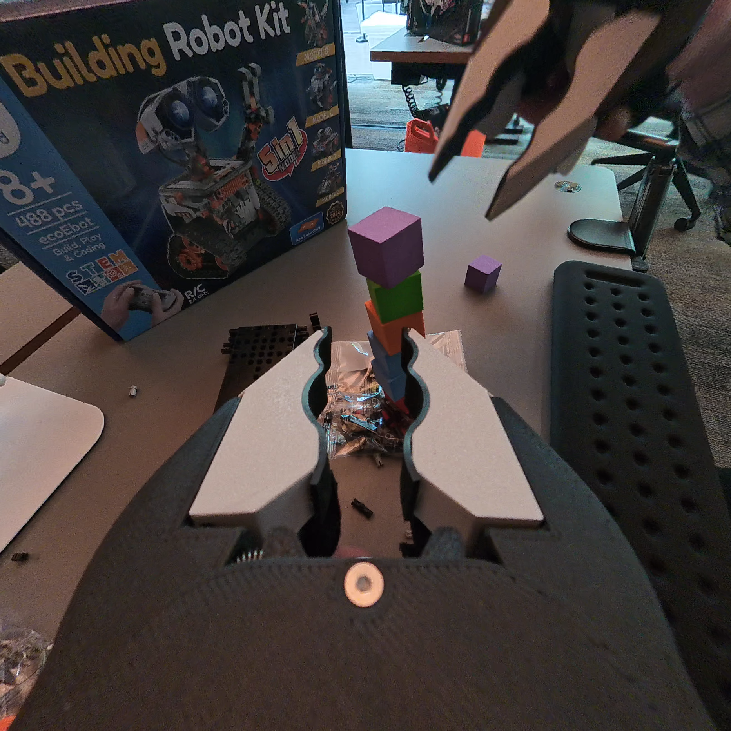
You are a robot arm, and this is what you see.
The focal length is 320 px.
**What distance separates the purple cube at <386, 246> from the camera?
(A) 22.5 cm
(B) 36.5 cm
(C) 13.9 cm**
(C)

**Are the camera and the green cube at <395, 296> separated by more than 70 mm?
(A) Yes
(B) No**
(A)

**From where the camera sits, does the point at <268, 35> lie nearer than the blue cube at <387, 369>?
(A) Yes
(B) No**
(B)

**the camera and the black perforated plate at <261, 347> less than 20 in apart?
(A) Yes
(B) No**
(A)

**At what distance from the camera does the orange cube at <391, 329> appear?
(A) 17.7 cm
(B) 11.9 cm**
(A)

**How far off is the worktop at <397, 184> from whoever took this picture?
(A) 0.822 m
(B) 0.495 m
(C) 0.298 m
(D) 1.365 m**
(B)

